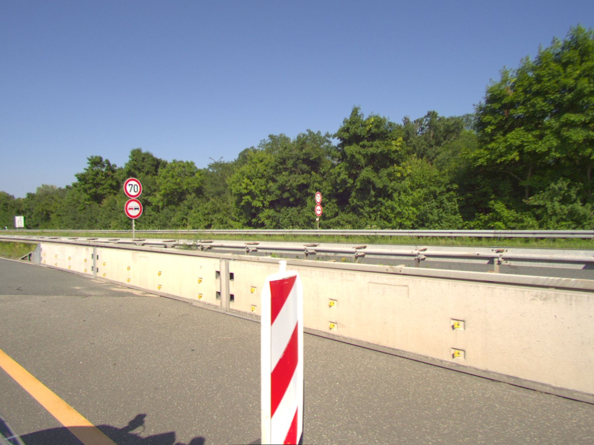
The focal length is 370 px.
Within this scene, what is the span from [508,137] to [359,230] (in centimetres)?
856

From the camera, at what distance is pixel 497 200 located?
20.6 metres

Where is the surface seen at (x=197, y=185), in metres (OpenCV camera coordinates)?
(-10.66, -3.88, 39.02)

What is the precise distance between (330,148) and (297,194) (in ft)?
14.8

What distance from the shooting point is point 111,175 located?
172 ft

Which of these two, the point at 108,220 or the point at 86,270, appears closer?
the point at 86,270

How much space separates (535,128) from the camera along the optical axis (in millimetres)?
18067

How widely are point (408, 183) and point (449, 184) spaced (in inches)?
88.1

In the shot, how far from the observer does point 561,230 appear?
16.4 m

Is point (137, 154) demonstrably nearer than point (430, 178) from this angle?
No

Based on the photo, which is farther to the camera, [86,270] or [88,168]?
[88,168]

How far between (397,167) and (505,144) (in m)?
6.52

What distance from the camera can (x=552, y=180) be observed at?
1831 cm

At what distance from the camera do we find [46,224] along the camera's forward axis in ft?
205

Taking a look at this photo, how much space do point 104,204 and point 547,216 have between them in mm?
49670

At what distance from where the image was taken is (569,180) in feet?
58.3

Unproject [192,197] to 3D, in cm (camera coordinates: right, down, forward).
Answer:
(-1066, -245, 3693)

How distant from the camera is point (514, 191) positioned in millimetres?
22227

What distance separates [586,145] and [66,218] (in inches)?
2358

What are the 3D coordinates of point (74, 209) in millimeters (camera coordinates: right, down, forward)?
(-32012, -1769, 51334)

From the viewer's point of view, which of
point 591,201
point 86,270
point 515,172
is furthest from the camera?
point 515,172

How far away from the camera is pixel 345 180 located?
25.1 metres

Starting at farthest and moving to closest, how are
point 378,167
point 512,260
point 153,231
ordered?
point 153,231 → point 378,167 → point 512,260
